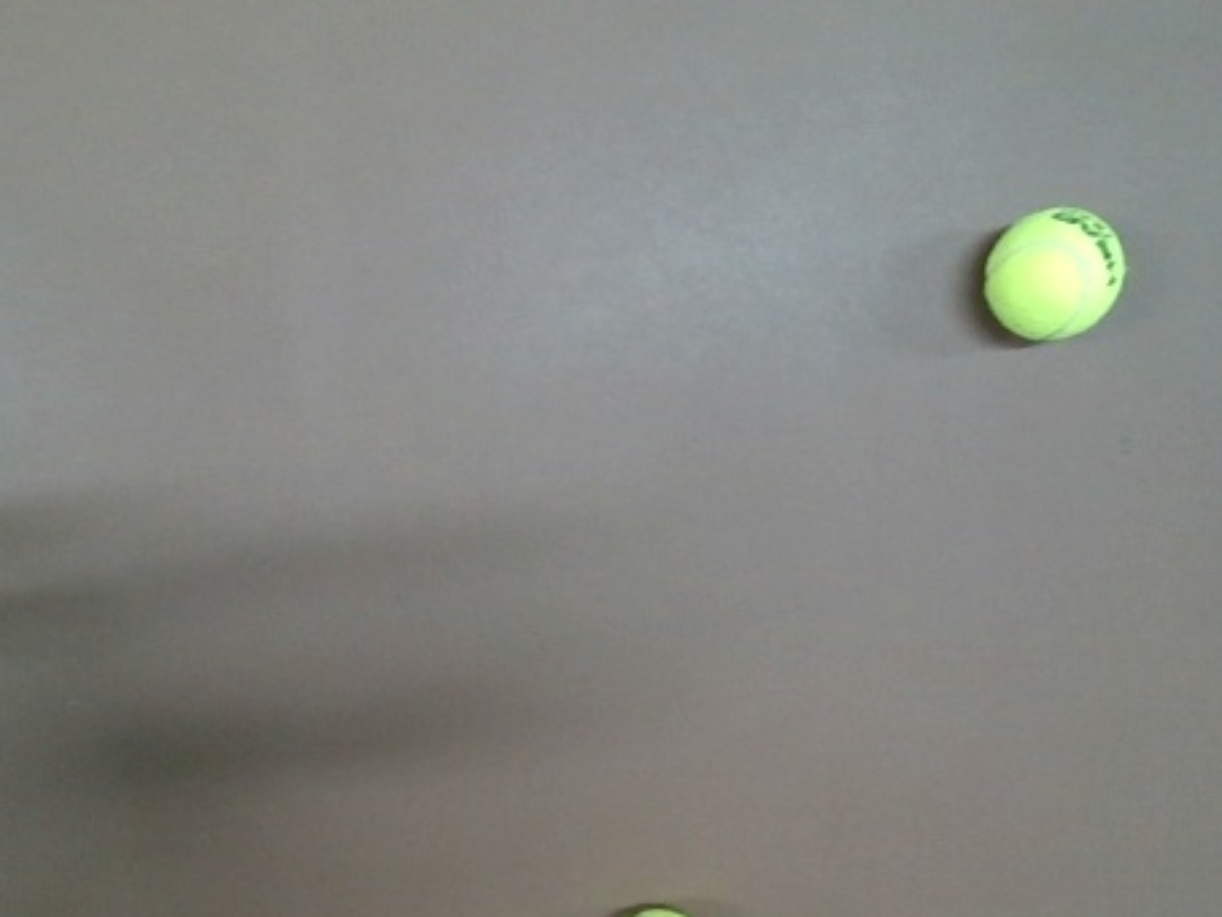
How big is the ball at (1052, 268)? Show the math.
True size ≈ 6.5 cm
Edge pixels: (1026, 217), (1083, 330)
Size in the image = √((1083 - 1026)² + (330 - 217)²) = 127 px
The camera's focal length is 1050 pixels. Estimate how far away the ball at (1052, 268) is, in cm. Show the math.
Distance from the camera = focal length × true size / size in the image = 1050 × 6.5 / 127 = 53.7 cm
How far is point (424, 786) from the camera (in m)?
0.649
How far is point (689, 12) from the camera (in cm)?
54.3
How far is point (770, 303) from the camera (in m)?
0.578
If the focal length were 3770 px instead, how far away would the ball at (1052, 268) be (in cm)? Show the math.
Distance from the camera = focal length × true size / size in the image = 3770 × 6.5 / 127 = 193.0 cm
